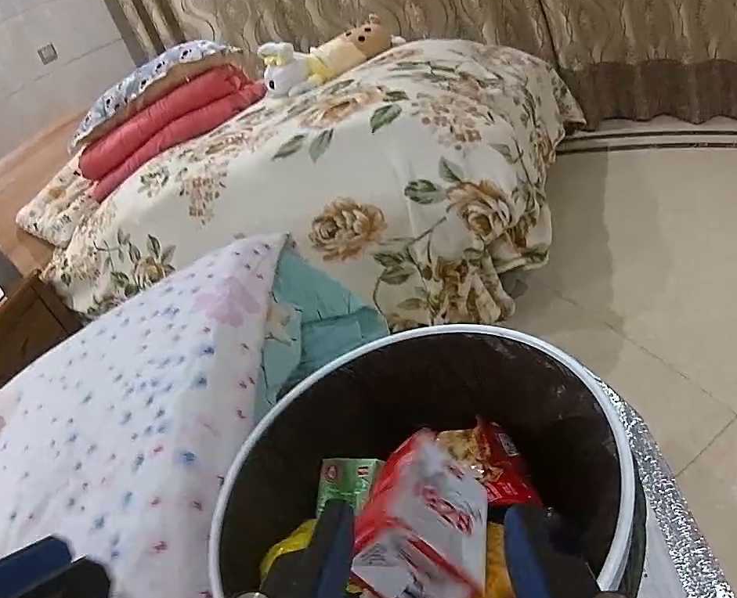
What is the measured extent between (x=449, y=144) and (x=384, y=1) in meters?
1.30

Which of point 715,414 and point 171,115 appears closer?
point 715,414

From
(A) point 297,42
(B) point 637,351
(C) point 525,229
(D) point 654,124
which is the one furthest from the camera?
(A) point 297,42

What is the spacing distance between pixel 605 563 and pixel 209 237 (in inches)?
40.83

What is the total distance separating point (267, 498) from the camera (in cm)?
24.8

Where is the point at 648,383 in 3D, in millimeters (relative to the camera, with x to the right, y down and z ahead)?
(466, 126, 698)

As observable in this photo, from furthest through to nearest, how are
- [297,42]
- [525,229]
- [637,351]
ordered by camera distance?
[297,42], [525,229], [637,351]

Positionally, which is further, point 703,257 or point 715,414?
point 703,257

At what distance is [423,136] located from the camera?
0.78 metres

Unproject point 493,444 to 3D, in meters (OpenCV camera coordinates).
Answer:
(0.071, 0.083, 0.261)

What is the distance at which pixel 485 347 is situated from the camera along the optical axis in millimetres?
249

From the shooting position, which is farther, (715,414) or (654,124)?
(654,124)

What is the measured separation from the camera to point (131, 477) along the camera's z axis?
0.25m

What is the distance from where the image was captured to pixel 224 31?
190.4cm

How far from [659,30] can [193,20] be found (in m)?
1.95

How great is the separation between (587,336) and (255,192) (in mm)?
703

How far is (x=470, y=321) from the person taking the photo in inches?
36.18

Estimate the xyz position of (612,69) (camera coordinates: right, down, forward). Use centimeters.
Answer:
(86.5, -91.4, 150.5)

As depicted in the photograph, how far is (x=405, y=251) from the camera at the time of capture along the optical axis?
0.85 m

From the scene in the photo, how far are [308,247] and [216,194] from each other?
0.865 ft

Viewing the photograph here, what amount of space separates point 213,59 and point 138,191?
456 millimetres

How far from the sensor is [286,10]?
1.79 metres

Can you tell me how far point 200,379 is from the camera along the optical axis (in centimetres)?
30.2
